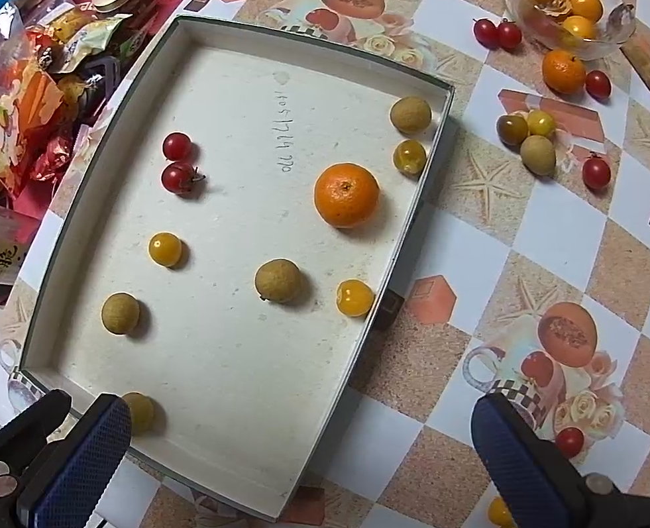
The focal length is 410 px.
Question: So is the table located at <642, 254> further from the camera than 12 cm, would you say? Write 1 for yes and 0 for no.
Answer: 1

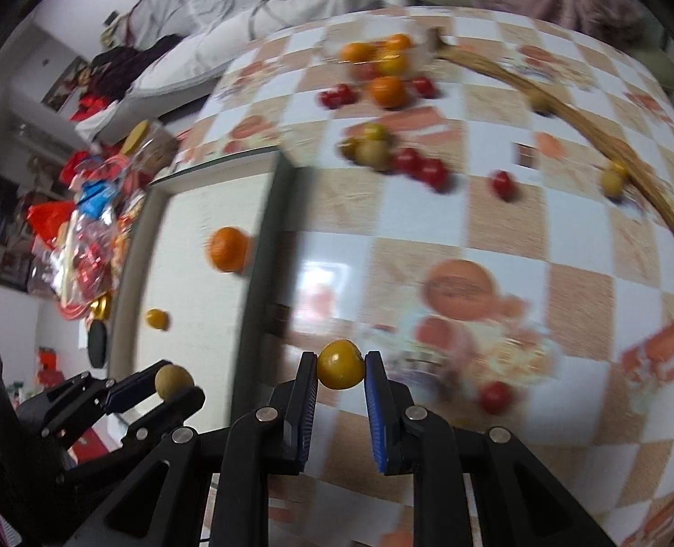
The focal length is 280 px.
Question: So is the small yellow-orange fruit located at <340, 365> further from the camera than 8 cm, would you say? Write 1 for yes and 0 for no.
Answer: 1

